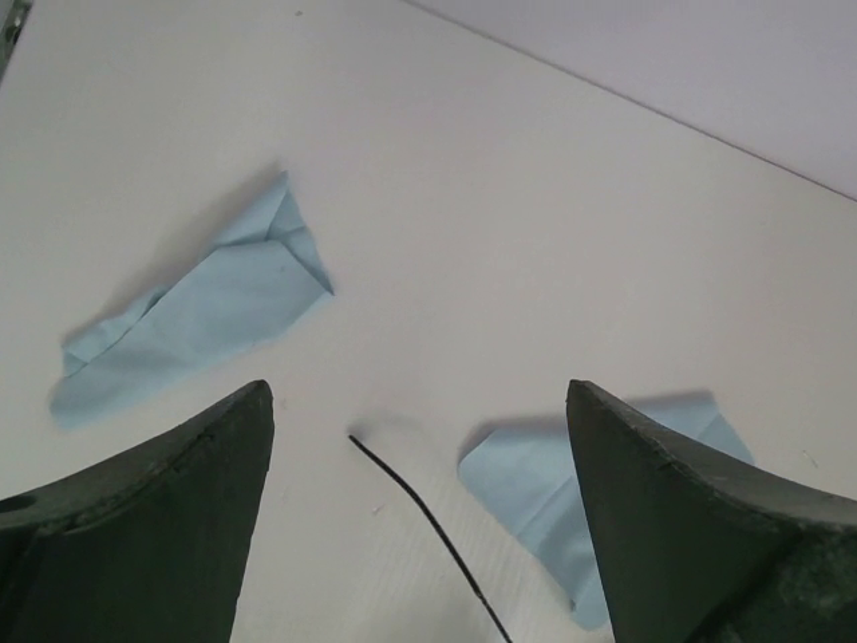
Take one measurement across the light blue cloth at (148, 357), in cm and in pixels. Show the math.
Physical size ≈ 14.9 cm
Endpoints: (61, 426), (308, 233)
Size in the image = √((308 - 61)² + (426 - 233)²) = 313 px
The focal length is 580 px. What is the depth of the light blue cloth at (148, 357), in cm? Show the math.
Depth = focal length · physical size / size in the image = 580 · 14.9 / 313 = 27.6 cm
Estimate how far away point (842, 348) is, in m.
0.34
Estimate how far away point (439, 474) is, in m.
0.30
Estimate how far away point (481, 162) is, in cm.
30.5
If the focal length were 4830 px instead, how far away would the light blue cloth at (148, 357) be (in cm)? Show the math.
Depth = focal length · physical size / size in the image = 4830 · 14.9 / 313 = 229.9 cm
